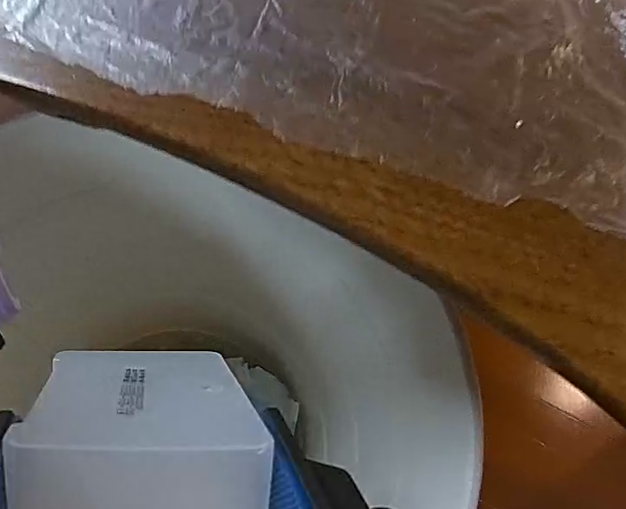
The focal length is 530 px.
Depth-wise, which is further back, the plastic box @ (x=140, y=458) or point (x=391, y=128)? Point (x=391, y=128) lies farther out.
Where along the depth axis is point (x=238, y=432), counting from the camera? 10.9 cm from the camera.
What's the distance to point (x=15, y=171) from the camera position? 21.9 cm from the camera.
